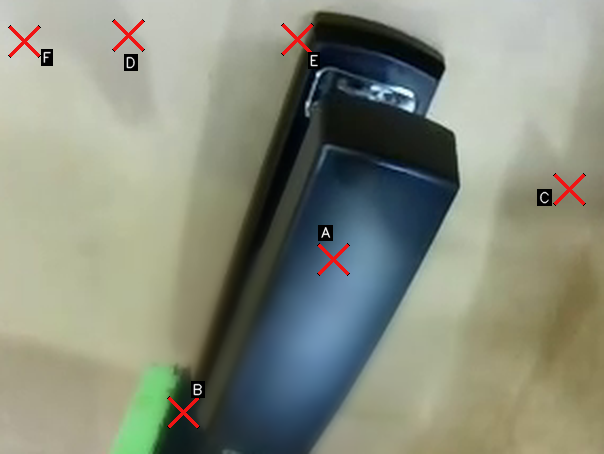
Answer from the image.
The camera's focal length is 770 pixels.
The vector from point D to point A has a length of 73 millimeters.
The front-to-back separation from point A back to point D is 24 millimeters.
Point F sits 173 millimeters from the camera.
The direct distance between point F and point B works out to 98 millimeters.
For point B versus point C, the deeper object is point C.
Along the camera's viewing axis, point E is 175 millimeters out.
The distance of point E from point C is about 83 millimeters.
